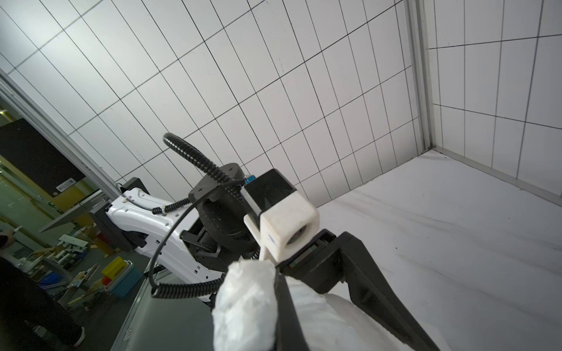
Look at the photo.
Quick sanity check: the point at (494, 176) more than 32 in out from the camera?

no

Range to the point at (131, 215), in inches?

around 13.5 in

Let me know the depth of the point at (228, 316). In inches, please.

around 2.7 in

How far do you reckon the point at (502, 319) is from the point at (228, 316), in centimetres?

around 50.2 cm

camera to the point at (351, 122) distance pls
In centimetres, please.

around 65.3 cm

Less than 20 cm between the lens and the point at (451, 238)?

no

